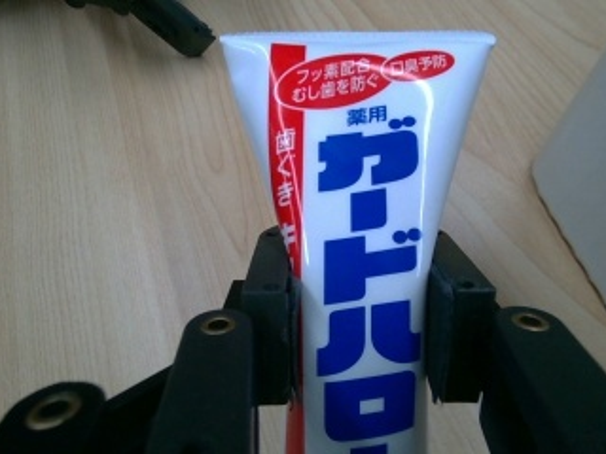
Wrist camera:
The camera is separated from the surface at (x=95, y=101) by 24.1 cm.
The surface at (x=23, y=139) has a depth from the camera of 23.3 cm.
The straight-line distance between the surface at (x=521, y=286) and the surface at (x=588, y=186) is 4.8 cm.
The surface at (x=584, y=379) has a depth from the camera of 5.4 cm.
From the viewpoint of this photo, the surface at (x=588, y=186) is 15.7 cm away.
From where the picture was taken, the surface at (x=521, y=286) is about 17.4 cm away.
